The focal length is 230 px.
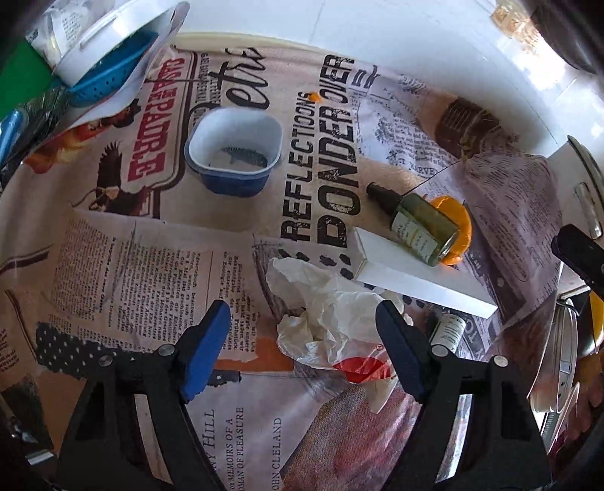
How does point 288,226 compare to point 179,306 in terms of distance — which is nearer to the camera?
point 179,306

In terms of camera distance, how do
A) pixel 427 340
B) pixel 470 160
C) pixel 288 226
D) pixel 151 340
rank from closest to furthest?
pixel 427 340, pixel 151 340, pixel 288 226, pixel 470 160

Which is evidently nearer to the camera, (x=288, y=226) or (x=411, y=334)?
(x=411, y=334)

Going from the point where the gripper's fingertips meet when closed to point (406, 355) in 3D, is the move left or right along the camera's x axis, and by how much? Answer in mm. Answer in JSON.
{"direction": "right", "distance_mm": 39}

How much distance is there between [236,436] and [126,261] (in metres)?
0.148

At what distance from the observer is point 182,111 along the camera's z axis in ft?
0.655

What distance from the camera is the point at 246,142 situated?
0.186m

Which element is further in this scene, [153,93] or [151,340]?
[153,93]

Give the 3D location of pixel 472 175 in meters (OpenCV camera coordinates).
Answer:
(0.261, -0.105, 0.275)

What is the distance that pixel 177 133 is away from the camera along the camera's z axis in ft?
0.617

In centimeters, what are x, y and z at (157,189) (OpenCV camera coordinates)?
(-12.1, -4.6, 16.3)

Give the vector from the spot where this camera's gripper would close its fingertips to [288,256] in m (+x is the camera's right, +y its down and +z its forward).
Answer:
(-0.010, -0.025, 0.041)

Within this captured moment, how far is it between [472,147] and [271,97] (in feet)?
1.128

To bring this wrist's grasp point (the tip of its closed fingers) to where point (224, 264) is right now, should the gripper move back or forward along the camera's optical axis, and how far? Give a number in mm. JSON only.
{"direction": "forward", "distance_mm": 27}

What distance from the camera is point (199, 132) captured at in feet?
0.482

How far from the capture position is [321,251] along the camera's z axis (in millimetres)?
179

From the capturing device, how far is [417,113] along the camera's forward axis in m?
0.302

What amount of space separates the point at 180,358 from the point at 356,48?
386mm

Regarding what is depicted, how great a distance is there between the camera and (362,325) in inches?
4.63

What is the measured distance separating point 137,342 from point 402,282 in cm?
18.8

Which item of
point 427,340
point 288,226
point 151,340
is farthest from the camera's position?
point 288,226

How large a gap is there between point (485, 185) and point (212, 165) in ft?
1.149

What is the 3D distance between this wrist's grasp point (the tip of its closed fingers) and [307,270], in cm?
2.0

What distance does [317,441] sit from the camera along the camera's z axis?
124mm

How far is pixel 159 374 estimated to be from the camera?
0.056m

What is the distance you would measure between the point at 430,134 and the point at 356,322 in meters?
0.336

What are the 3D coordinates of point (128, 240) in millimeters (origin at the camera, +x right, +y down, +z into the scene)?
(-135, -3, 143)
